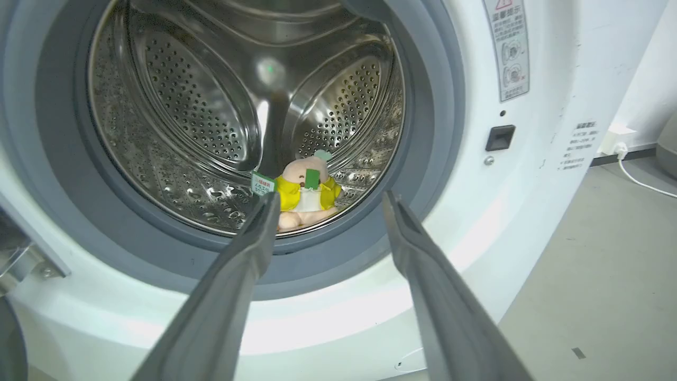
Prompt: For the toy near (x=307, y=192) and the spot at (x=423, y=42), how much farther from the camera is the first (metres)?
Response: Something like 0.232 meters.

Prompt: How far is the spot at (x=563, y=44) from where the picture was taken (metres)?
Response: 0.170 meters from the camera.

